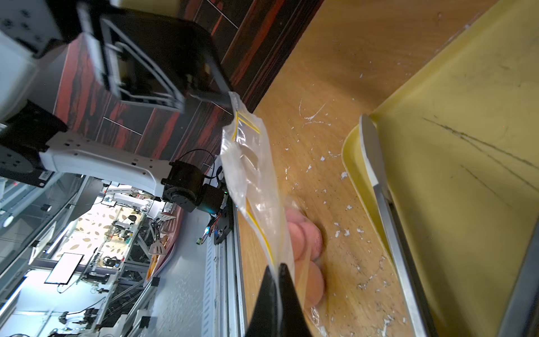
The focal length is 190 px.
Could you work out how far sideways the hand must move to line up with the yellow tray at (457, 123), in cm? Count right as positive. 15.3
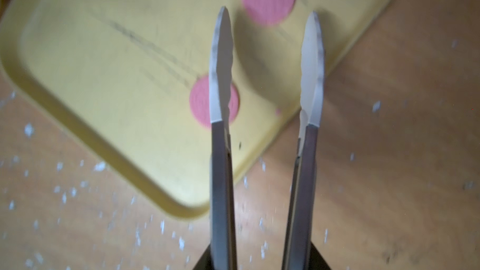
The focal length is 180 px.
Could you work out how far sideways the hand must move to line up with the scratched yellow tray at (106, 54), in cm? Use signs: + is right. -13.0
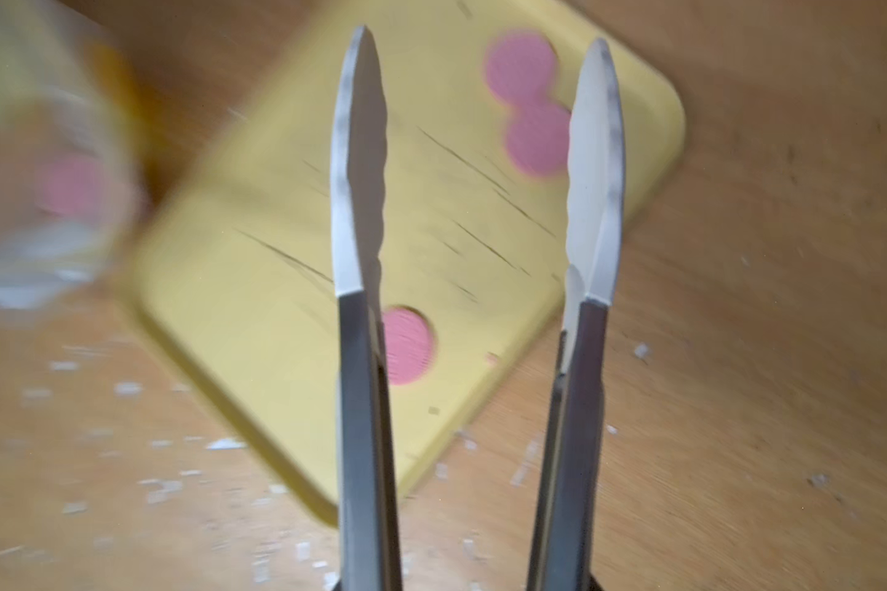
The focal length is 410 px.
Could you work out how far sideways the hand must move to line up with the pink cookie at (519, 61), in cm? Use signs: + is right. 3.6
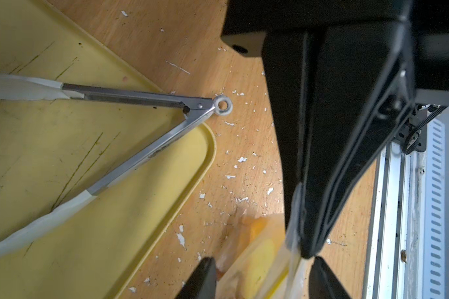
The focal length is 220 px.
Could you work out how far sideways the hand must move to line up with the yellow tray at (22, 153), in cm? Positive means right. -21.8
